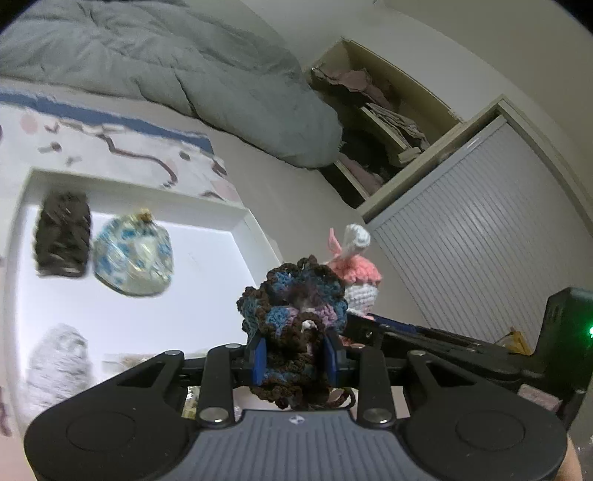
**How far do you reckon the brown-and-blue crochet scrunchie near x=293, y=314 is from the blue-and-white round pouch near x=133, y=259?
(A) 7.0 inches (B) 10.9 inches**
(A)

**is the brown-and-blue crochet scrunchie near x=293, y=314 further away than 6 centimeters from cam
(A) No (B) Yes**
(B)

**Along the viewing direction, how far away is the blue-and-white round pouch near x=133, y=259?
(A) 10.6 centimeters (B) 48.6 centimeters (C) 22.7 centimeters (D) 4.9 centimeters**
(C)

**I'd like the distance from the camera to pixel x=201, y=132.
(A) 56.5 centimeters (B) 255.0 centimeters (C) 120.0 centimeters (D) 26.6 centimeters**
(A)

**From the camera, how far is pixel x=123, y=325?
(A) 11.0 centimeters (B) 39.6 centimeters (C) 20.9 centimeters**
(C)

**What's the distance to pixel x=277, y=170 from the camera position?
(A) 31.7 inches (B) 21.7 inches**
(A)

